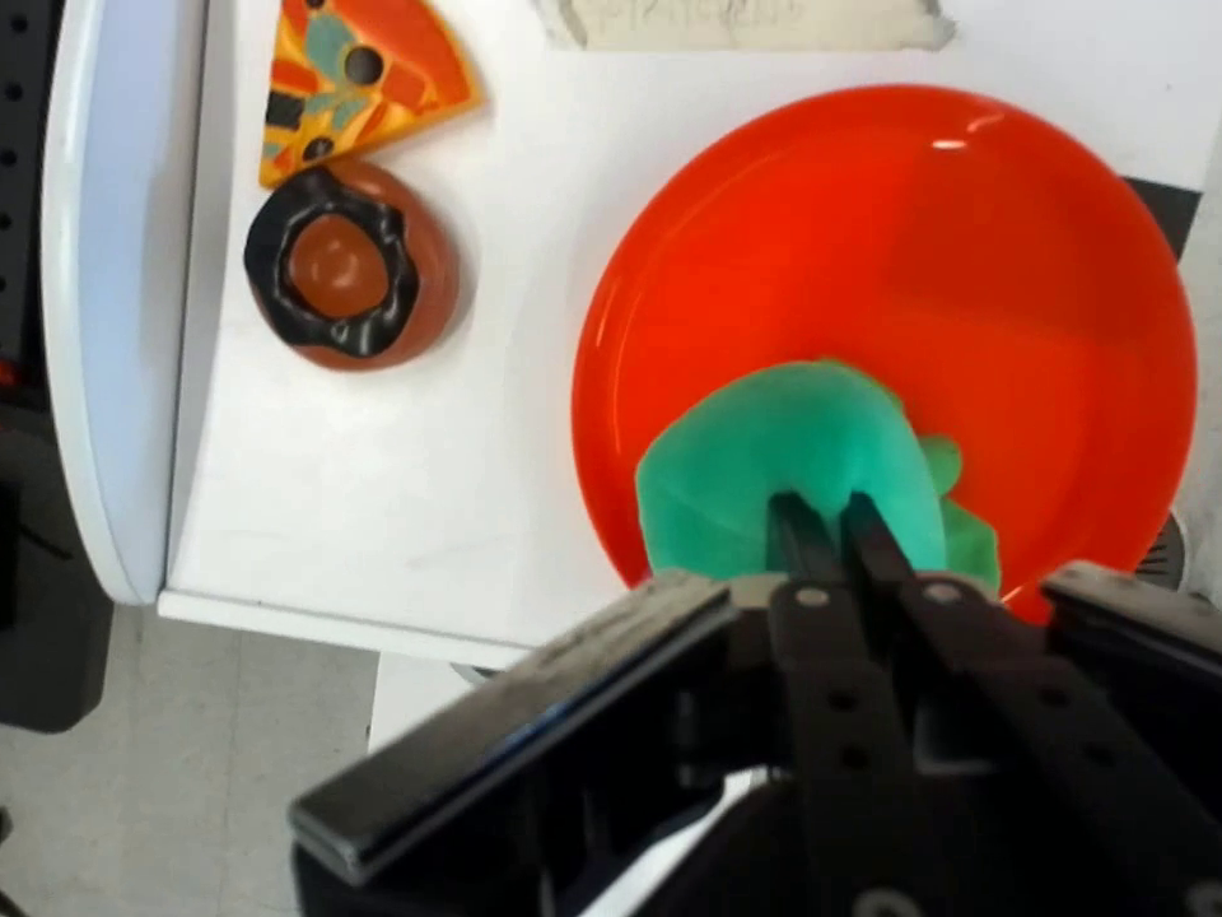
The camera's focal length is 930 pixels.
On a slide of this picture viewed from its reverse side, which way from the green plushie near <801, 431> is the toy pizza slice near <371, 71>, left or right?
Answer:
right
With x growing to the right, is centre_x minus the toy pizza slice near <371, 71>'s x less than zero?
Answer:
no
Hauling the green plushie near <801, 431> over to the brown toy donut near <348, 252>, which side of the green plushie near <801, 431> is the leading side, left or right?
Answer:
left
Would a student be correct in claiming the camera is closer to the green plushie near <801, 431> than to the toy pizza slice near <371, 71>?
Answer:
yes
